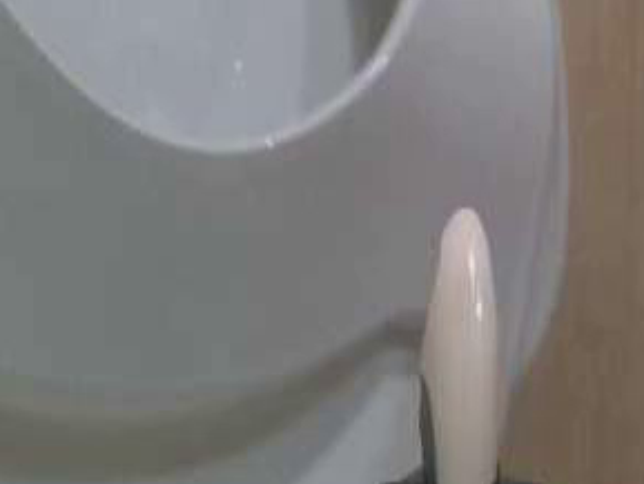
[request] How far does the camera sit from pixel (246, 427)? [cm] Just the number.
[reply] 28.3
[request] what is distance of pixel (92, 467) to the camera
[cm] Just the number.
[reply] 25.8
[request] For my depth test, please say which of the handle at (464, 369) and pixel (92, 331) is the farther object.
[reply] pixel (92, 331)
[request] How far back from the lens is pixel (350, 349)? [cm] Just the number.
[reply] 29.3
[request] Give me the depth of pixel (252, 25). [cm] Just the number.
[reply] 34.1
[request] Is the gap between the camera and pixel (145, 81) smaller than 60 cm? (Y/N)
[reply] Y
